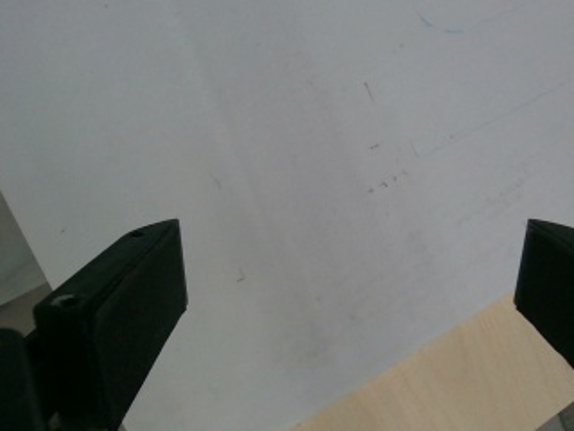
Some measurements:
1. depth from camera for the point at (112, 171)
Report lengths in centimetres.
24.8 centimetres
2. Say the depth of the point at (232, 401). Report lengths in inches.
9.9 inches
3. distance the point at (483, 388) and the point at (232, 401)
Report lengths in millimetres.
197 millimetres
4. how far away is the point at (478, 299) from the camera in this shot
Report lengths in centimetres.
28.0 centimetres
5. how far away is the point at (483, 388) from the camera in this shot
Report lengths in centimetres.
29.8 centimetres
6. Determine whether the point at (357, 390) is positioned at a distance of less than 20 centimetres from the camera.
No
